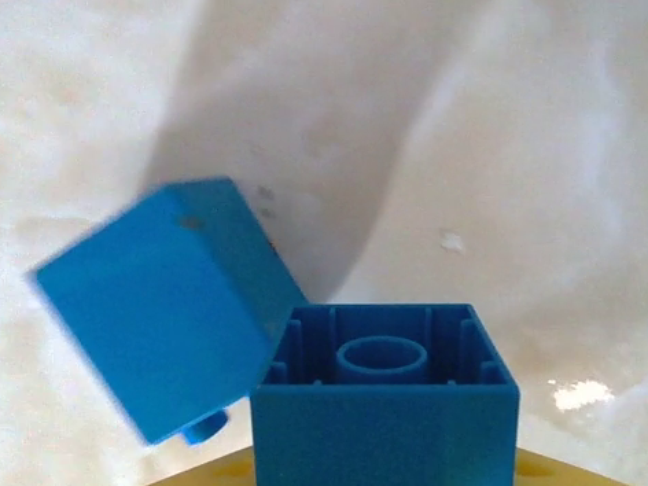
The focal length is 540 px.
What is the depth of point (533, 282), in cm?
12.0
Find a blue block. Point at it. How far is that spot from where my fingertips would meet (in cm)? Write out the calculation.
Where the fingertips would meet: at (370, 473), depth ≈ 9.3 cm
Blue block: at (386, 404), depth ≈ 6.3 cm
Ahead = object depth - fingertip depth = 6.3 - 9.3 = -3.0 cm
Right of the fingertips ≈ 0.2 cm
Down from the fingertips ≈ -2.0 cm
Distance = √(ahead² + right² + down²) = √((-3.0)² + 0.2² + (-2.0)²) = 3.6 cm
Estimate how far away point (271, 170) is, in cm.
11.9
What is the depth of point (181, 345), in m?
0.096
